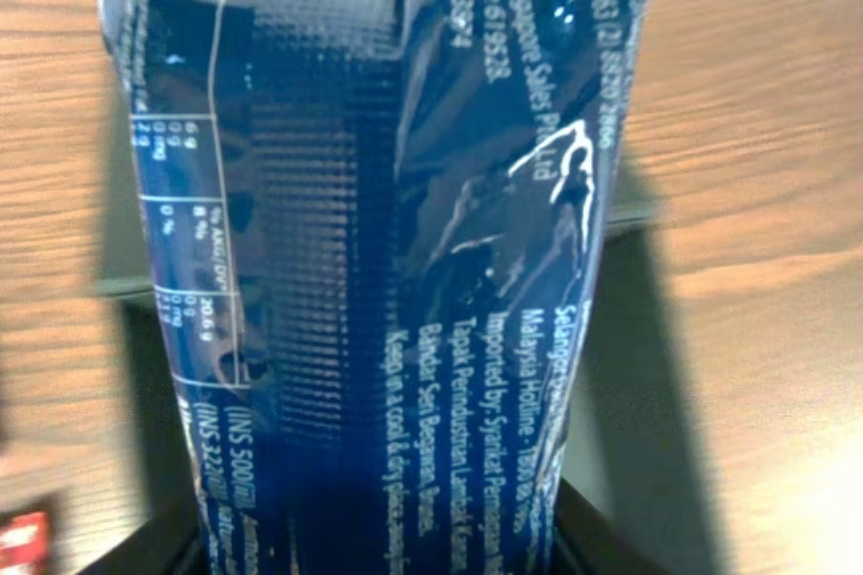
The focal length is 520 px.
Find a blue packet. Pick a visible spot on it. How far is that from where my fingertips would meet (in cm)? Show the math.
Where the fingertips would meet: pixel (371, 471), depth ≈ 9.5 cm
Blue packet: pixel (377, 138), depth ≈ 5.1 cm
Ahead = object depth - fingertip depth = 5.1 - 9.5 = -4.4 cm
Right of the fingertips ≈ 0.1 cm
Down from the fingertips ≈ -4.9 cm
Straight-line distance = sqrt(ahead^2 + right^2 + down^2) = sqrt((-4.4)^2 + 0.1^2 + (-4.9)^2) = 6.6 cm
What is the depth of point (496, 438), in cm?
5.8
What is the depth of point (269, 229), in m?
0.053
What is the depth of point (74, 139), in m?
0.245
